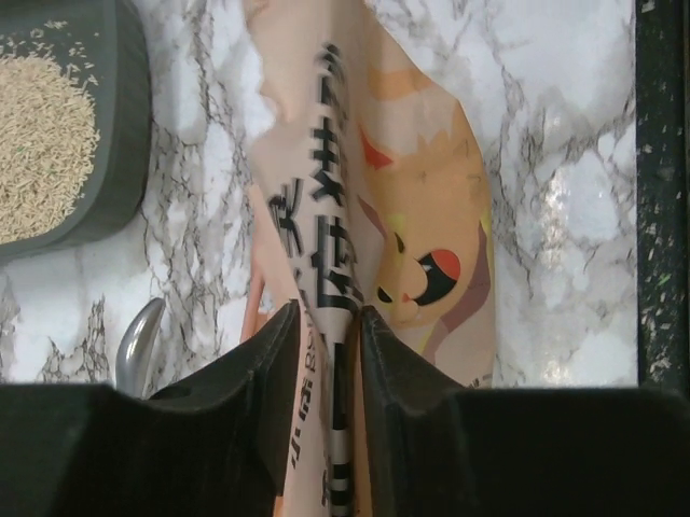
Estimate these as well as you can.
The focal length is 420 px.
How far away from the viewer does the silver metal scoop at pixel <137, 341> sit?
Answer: 26.7 centimetres.
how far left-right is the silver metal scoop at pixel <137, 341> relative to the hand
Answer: 12.8 centimetres left.
